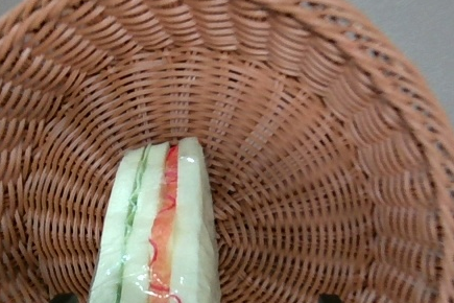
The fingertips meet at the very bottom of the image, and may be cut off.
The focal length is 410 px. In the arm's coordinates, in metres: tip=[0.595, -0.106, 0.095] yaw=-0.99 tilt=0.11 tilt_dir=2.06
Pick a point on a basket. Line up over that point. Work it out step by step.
Basket: at (333, 176)
Going straight down, the gripper lands at: (210, 276)
Gap right in the image: about 0.062 m
Gap up in the image: about 0.037 m
Image right, in the arm's axes = (cos(yaw), sin(yaw)) = (cos(-0.99), sin(-0.99)) = (0.549, -0.836)
Image up, in the arm's axes = (-sin(yaw), cos(yaw)) = (0.836, 0.549)
Move = gap right * image right + gap up * image up = 0.062 * (0.549, -0.836) + 0.037 * (0.836, 0.549) = (0.065, -0.032) m
Goal = tip + move = (0.595, -0.106) + (0.065, -0.032) = (0.660, -0.138) m
Length of the move = sqrt(0.065^2 + (-0.032)^2) = 0.072 m
Lined up to begin with (within 0.02 m)? 0.072 >= 0.02, so no
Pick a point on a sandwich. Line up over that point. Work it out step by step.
Sandwich: at (153, 290)
Going straight down, the gripper lands at: (210, 276)
Gap right in the image: about -0.023 m
Gap up in the image: about -0.003 m
Image right, in the arm's axes = (cos(yaw), sin(yaw)) = (cos(-0.99), sin(-0.99)) = (0.549, -0.836)
Image up, in the arm's axes = (-sin(yaw), cos(yaw)) = (0.836, 0.549)
Move = gap right * image right + gap up * image up = -0.023 * (0.549, -0.836) + (-0.003) * (0.836, 0.549) = (-0.015, 0.018) m
Goal = tip + move = (0.595, -0.106) + (-0.015, 0.018) = (0.580, -0.088) m
Length of the move = sqrt((-0.015)^2 + 0.018^2) = 0.023 m
Lined up to begin with (within 0.02 m)? 0.023 >= 0.02, so no
